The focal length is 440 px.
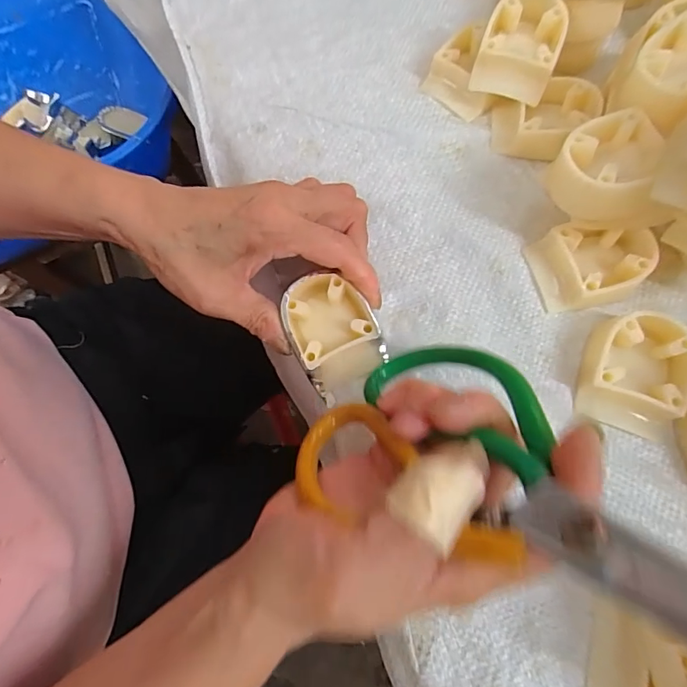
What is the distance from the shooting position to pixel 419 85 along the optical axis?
0.300 meters

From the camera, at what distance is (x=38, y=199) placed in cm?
21.9

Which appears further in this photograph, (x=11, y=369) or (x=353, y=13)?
(x=353, y=13)

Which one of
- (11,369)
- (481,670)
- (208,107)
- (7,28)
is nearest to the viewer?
(481,670)

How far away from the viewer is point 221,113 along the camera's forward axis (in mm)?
302

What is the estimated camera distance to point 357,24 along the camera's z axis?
32.1 cm

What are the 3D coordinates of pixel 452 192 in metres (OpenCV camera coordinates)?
(0.069, -0.096, 0.278)

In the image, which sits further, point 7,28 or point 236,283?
point 7,28

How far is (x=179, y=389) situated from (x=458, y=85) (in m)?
0.303

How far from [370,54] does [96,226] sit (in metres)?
0.222

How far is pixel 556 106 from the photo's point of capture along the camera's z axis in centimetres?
28.9

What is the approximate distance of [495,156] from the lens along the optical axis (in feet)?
0.937

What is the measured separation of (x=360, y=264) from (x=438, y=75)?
16.5cm

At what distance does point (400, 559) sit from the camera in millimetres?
120

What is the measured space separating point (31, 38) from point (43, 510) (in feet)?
2.603

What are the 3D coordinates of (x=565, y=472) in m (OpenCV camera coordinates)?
(0.068, 0.040, 0.135)

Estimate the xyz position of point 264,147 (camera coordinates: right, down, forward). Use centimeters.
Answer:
(-5.3, -13.0, 29.2)

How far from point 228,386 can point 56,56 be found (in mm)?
646

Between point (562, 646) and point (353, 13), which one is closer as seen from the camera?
point (562, 646)

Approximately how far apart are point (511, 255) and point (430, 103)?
0.394 ft

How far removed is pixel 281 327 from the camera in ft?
0.774

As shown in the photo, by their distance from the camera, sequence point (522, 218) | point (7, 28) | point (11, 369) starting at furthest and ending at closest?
point (7, 28)
point (522, 218)
point (11, 369)

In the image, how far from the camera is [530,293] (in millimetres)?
256
